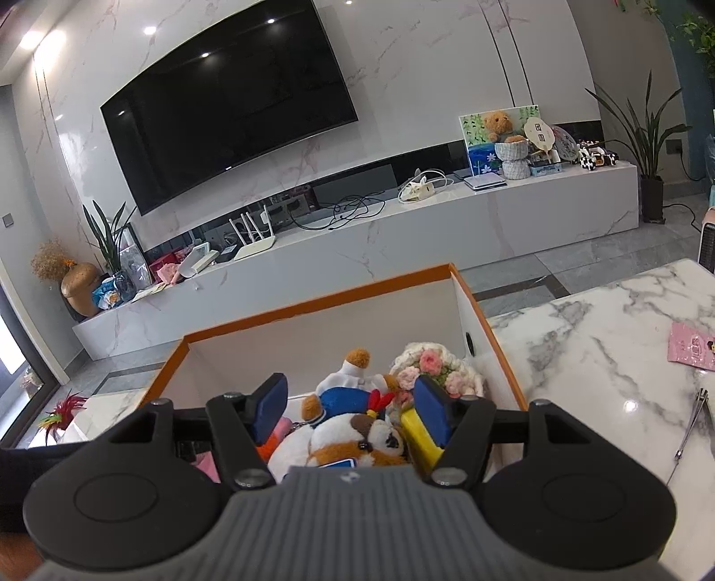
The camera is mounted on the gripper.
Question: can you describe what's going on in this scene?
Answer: a black gripper with blue-tipped fingers is in front of an open box of plush toys on a marble-patterned table. behind it is a living room with a big tv on a marble wall and a long low ledge holding a router, cables, plants and other odds and ends.

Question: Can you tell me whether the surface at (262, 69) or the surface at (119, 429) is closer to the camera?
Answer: The surface at (119, 429)

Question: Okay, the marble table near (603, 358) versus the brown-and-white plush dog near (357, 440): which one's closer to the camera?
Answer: The brown-and-white plush dog

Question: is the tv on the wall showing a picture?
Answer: no, the screen is dark.

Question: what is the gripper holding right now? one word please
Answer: nothing

